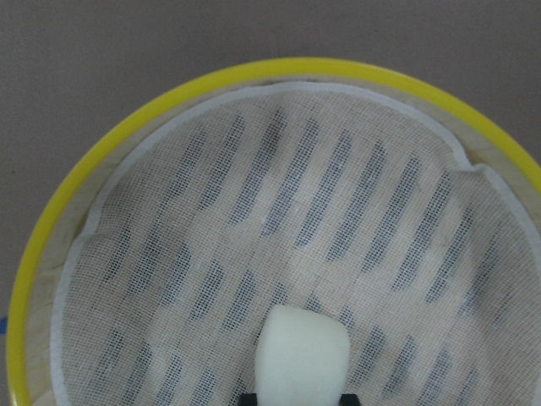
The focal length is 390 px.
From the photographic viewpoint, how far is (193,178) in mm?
176

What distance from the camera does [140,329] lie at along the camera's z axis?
181mm

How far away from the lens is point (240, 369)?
0.18 m

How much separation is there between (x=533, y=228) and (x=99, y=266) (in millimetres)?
184

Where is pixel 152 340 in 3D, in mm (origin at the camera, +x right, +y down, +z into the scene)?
(-55, 63, 182)

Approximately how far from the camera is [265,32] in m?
0.20

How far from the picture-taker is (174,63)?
0.659ft

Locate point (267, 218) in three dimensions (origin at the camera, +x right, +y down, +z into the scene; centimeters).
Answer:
(-0.1, 0.6, 17.7)

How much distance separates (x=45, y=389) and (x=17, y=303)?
0.04 m

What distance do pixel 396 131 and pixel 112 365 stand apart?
0.539ft

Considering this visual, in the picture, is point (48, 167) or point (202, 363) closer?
point (202, 363)

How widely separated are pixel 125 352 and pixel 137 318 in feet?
0.06

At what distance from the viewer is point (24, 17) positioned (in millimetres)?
203

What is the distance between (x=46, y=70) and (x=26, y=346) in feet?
0.45

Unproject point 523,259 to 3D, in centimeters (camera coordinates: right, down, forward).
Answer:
(10.5, 2.3, 16.2)

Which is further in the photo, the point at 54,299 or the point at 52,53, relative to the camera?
the point at 52,53

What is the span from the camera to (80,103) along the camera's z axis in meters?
0.20

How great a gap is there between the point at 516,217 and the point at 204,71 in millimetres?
158

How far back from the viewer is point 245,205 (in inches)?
6.94

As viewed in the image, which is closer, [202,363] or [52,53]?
[202,363]

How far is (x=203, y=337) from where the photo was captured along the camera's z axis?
0.18 metres
